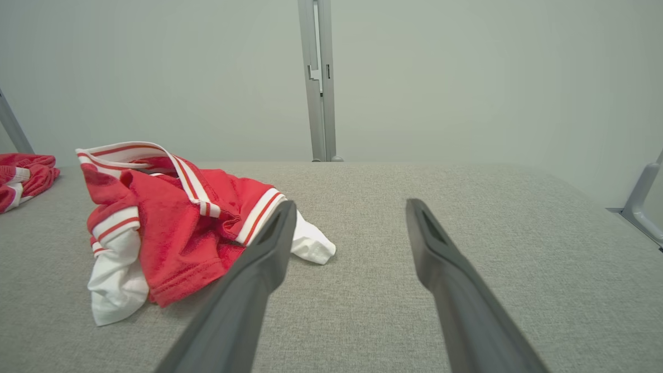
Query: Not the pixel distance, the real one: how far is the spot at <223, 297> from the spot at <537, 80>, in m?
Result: 0.896 metres.
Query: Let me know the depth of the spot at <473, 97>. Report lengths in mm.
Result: 732 millimetres.
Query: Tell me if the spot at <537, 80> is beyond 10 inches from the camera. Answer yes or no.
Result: Yes.
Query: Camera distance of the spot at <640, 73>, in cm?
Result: 64.9 centimetres.
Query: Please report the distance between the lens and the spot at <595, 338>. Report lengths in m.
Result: 0.198 metres.
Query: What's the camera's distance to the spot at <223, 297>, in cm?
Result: 6.8 centimetres.
